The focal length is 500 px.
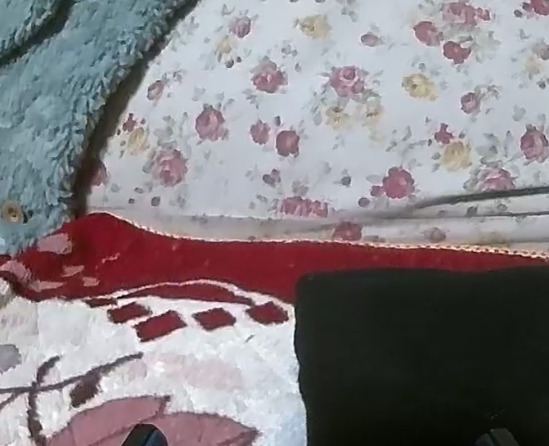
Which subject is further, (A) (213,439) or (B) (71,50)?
(B) (71,50)

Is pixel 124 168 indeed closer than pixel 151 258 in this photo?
No

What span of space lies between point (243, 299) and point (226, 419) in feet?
0.356

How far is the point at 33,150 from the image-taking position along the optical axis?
0.414 m

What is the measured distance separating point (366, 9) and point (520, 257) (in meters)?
0.244

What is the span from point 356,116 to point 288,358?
0.703 ft

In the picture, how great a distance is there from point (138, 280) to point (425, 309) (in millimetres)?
233

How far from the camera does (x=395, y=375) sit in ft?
0.472

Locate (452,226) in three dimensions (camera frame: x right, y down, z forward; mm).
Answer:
(139, 0, 382)

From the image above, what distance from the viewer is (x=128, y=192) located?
1.414ft

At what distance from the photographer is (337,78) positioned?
1.295ft

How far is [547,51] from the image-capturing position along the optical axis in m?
0.373

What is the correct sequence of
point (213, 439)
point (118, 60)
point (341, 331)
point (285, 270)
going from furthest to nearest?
point (118, 60) > point (285, 270) > point (213, 439) > point (341, 331)

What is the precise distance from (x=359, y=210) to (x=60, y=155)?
0.253 meters

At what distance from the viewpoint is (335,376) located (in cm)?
14.6

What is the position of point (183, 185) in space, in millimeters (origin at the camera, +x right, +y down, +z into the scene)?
(-76, -33, 419)

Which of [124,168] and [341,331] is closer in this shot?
[341,331]

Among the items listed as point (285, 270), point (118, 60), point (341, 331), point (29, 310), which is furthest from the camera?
point (118, 60)

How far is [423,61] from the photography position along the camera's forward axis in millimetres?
384

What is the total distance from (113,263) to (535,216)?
333mm

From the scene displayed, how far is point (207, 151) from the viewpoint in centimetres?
41.2

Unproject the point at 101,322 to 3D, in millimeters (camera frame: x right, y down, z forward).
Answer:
(-105, 57, 287)

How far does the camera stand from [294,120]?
0.397m
